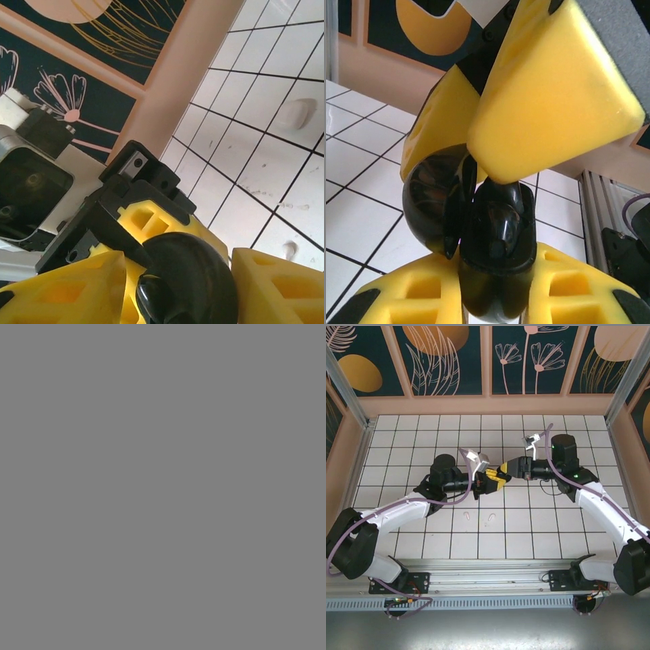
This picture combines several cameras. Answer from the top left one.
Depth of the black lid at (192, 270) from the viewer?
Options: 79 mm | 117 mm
79 mm
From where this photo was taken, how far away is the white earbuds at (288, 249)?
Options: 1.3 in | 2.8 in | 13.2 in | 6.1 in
13.2 in
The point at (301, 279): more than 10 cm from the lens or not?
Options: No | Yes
No
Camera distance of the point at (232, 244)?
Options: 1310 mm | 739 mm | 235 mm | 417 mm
417 mm
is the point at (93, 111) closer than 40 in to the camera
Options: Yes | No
Yes
